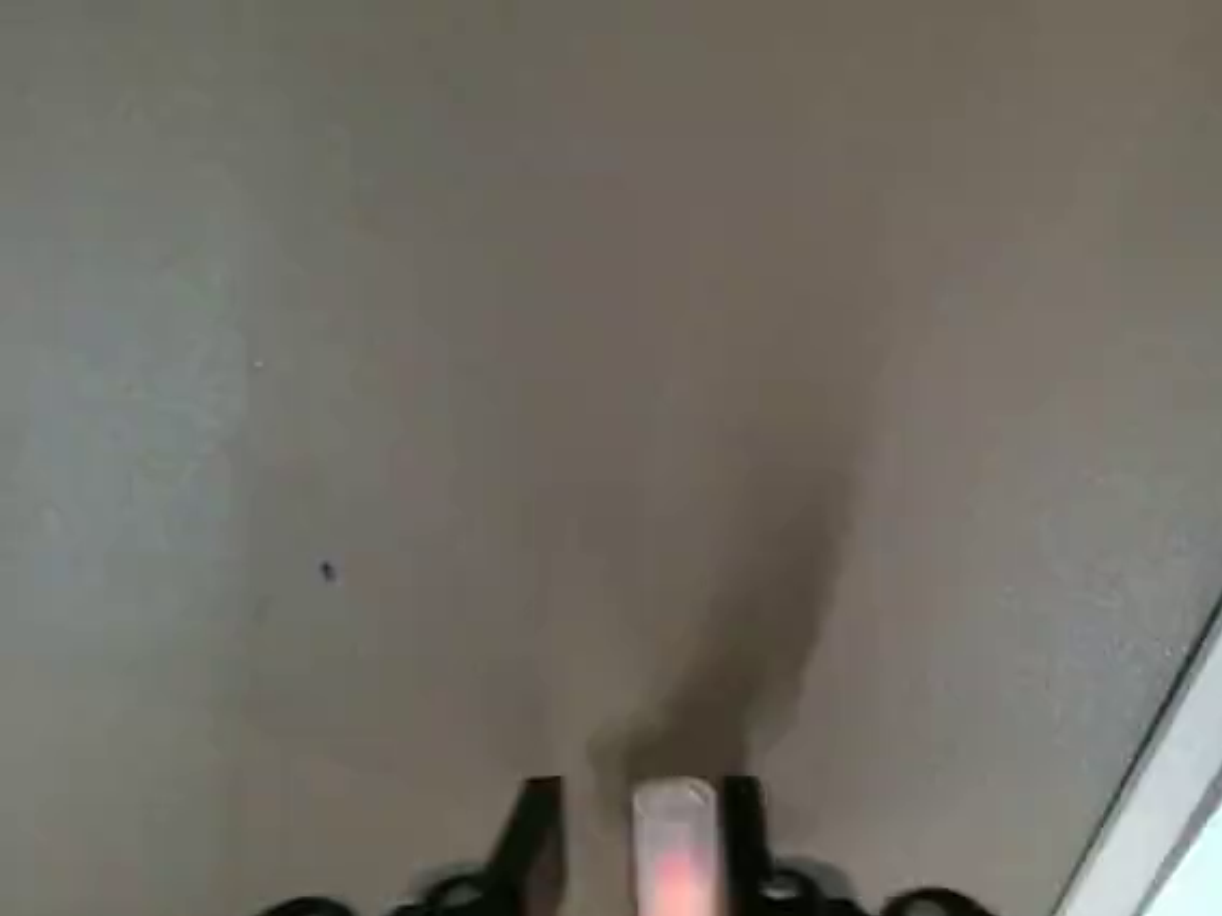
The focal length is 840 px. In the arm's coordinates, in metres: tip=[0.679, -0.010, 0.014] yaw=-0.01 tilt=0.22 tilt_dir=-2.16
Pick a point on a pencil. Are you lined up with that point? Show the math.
Pencil: at (679, 908)
Going straight down, the gripper lands at: (654, 785)
Offset right in the image ≈ 0.005 m
Offset up in the image ≈ -0.026 m
Image right, in the arm's axes = (cos(yaw), sin(yaw)) = (cos(-0.01), sin(-0.01)) = (1.000, -0.010)
Image up, in the arm's axes = (-sin(yaw), cos(yaw)) = (0.010, 1.000)
Move = offset right · image right + offset up · image up = 0.005 · (1.000, -0.010) + (-0.026) · (0.010, 1.000) = (0.005, -0.026) m
New position = tip + move = (0.679, -0.010) + (0.005, -0.026) = (0.684, -0.036) m
Length of the move = √(0.005² + (-0.026)²) = 0.026 m
Lined up (within 0.02 m)? 0.026 ≥ 0.02, so no
